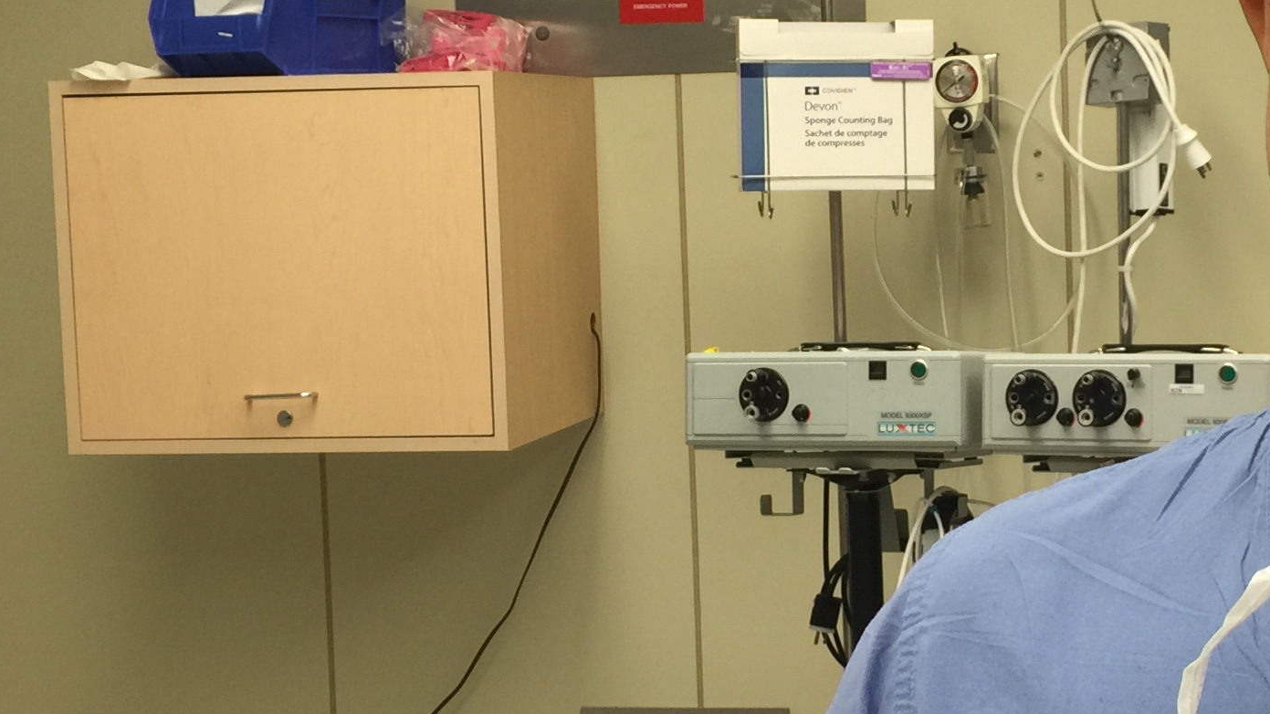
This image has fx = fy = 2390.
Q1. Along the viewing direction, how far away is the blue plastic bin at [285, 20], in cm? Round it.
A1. 180

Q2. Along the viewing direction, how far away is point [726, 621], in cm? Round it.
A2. 205

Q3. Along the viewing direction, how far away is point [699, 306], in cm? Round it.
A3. 203

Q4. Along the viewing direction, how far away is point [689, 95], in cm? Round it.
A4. 201

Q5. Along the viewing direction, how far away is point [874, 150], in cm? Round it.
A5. 175

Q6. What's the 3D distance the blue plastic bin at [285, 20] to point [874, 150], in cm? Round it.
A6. 46

